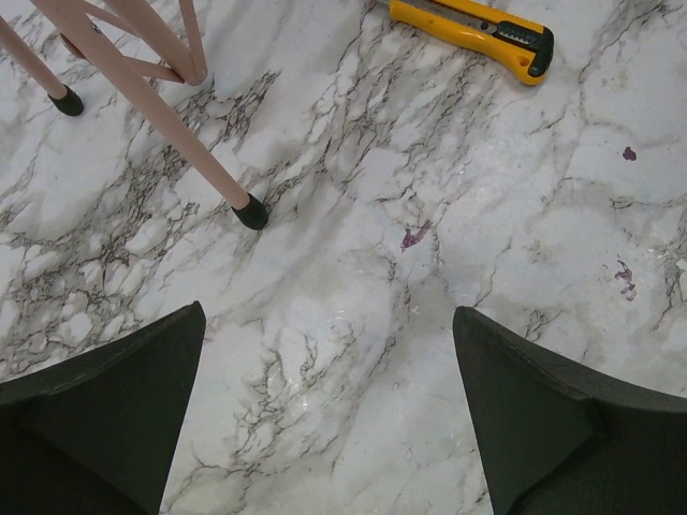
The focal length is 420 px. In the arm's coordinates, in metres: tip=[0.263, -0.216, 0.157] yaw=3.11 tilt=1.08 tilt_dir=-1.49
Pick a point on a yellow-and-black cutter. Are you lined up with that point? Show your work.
Yellow-and-black cutter: at (521, 43)
Where the gripper would land if lowered vertically: (379, 330)
Gap right in the image ≈ 0.102 m
Gap up in the image ≈ 0.186 m
Image right, in the arm's axes = (cos(yaw), sin(yaw)) = (cos(3.11), sin(3.11)) = (-1.000, 0.032)
Image up, in the arm's axes = (-sin(yaw), cos(yaw)) = (-0.032, -1.000)
Move = gap right × image right + gap up × image up = 0.102 × (-1.000, 0.032) + 0.186 × (-0.032, -1.000) = (-0.108, -0.183) m
New position = tip + move = (0.263, -0.216) + (-0.108, -0.183) = (0.155, -0.399) m
Distance to move = √((-0.108)² + (-0.183)²) = 0.212 m
Lined up (within 0.02 m)? 0.212 ≥ 0.02, so no
